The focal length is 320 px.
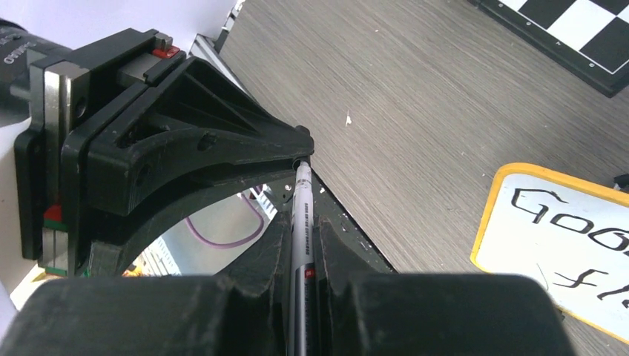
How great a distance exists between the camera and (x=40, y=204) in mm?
95

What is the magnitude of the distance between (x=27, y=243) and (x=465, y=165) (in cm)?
40.0

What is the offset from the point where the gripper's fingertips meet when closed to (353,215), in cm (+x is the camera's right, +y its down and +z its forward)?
(6.8, 3.2, 33.5)

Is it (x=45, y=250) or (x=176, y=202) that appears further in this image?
(x=176, y=202)

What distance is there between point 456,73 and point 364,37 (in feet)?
0.46

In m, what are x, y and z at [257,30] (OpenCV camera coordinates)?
(-0.097, -0.273, 0.575)

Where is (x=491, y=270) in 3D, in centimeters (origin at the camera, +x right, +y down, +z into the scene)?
(19.8, 9.7, 34.8)

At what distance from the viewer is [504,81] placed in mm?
355

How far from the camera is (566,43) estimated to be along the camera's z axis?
0.30 m

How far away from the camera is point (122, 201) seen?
0.09 metres

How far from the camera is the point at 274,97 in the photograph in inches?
22.16

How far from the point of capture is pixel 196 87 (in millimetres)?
151

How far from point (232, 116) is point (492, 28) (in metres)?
0.34

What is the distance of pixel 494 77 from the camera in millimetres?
361

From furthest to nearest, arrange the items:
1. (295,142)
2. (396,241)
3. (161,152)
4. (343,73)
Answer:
(343,73) → (396,241) → (295,142) → (161,152)

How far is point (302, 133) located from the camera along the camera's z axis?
0.19 meters

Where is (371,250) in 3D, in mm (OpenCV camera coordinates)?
(90, 100, 471)

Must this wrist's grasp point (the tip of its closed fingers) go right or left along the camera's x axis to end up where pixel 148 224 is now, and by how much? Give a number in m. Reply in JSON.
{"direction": "left", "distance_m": 0.058}

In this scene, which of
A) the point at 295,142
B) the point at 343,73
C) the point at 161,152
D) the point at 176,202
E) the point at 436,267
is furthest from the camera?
the point at 343,73

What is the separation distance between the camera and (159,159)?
0.10m

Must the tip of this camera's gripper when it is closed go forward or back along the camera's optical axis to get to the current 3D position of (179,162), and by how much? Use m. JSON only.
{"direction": "back", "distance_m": 0.033}

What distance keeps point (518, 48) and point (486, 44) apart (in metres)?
0.03

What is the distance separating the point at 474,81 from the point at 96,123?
1.288 ft

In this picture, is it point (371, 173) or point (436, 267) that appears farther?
point (371, 173)

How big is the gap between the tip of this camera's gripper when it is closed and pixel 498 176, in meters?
0.15

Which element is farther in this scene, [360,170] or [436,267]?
[360,170]

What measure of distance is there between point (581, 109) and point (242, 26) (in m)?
0.54
